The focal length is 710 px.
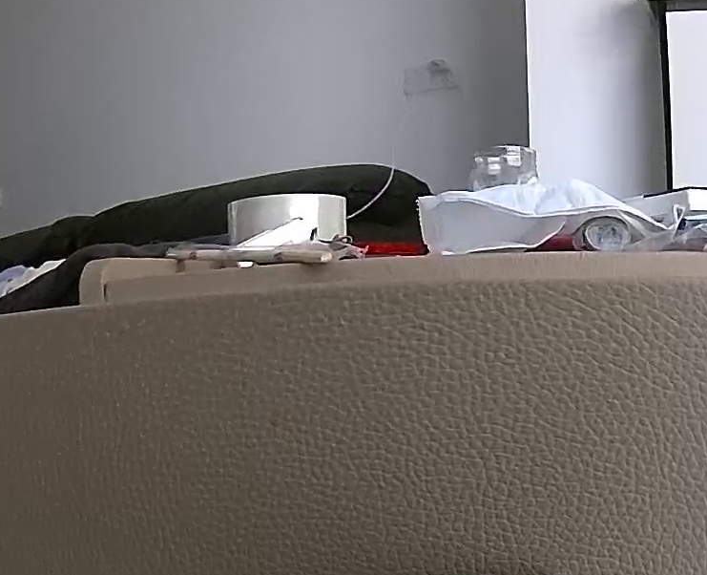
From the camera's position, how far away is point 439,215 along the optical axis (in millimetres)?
351

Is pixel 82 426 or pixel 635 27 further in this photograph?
pixel 635 27

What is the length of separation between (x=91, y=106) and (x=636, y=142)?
2227mm

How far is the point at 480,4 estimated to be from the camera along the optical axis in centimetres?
179.3

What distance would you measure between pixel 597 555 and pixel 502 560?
0.068 feet

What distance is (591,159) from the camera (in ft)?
3.91

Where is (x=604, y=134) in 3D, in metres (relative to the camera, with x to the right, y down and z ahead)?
(0.424, -0.280, 1.179)

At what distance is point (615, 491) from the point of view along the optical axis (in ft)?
0.44

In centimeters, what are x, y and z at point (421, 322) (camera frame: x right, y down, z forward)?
(1.4, 0.7, 14.5)

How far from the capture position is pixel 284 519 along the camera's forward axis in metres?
0.15

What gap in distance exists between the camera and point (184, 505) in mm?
158

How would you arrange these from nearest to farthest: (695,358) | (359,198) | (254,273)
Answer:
1. (695,358)
2. (254,273)
3. (359,198)

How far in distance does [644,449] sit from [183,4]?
2579 millimetres

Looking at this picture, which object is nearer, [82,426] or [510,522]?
[510,522]

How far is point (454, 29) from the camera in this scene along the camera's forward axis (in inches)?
72.24

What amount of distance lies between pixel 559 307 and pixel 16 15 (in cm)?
365.7

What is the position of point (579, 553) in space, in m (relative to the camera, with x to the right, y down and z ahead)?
(0.047, 0.055, 0.137)

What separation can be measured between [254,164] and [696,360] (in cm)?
214.9

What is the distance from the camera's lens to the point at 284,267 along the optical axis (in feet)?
1.13

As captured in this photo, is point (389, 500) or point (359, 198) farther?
point (359, 198)

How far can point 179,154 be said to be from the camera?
2.39 m

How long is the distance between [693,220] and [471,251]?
0.12m

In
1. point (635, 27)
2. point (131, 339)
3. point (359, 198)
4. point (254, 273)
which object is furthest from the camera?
point (359, 198)
